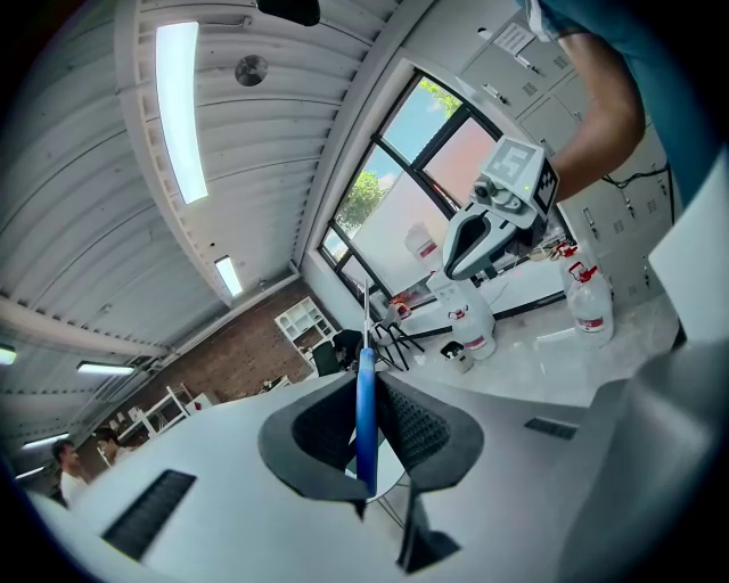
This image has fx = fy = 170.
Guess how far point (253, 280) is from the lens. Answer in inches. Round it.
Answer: 176 inches
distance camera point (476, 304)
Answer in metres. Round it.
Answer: 1.98 metres
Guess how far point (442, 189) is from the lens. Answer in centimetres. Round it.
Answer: 225 centimetres
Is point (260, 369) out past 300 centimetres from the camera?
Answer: yep
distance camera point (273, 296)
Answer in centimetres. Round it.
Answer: 531 centimetres
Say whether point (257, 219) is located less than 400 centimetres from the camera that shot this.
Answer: yep
